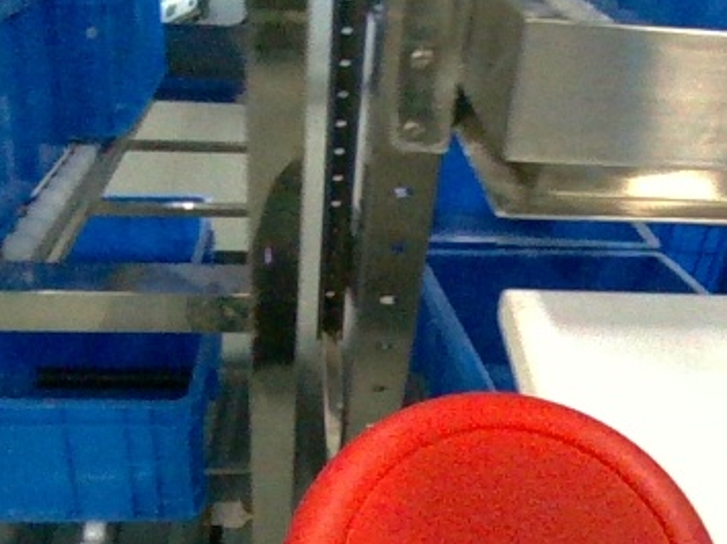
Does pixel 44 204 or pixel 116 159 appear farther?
pixel 116 159

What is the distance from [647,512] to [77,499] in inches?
37.29

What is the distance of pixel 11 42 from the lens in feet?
2.25

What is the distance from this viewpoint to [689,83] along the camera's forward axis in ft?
1.37

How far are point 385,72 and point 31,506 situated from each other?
0.65m

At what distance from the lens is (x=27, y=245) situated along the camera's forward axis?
2.229 feet

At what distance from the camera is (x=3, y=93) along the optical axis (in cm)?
67.2

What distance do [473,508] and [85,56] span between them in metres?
0.88

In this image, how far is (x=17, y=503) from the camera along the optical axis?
91.3cm

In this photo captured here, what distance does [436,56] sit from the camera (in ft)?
1.83

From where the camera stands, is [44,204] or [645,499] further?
[44,204]

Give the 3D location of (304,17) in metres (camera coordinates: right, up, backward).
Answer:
(-0.035, 0.152, -0.523)

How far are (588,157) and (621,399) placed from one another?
0.14 m

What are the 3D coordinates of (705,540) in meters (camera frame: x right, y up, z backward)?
(0.029, -0.023, -0.067)

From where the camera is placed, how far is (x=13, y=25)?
690mm

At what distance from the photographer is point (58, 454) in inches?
34.93

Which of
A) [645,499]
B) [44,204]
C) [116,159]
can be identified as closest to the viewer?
[645,499]

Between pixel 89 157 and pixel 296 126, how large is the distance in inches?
16.01

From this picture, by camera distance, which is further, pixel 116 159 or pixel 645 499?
pixel 116 159

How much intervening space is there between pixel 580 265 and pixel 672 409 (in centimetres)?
66.2

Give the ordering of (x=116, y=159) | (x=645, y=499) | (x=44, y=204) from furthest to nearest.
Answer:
(x=116, y=159), (x=44, y=204), (x=645, y=499)

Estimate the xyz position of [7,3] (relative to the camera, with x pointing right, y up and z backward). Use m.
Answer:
(-0.265, 0.199, -0.650)

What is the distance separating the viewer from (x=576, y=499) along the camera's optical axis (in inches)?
2.70
